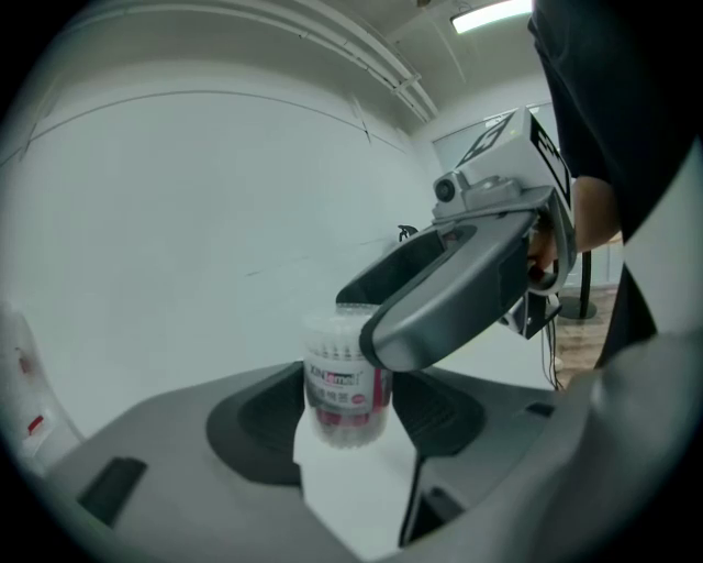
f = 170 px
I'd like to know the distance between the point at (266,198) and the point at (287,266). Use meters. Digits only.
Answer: 0.346
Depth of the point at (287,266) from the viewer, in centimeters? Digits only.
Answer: 74.7
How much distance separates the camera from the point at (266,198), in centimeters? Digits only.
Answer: 69.3
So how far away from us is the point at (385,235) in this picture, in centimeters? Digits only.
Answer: 131.0
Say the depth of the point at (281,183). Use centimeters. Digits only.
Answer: 74.7
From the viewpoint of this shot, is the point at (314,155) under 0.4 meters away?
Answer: No
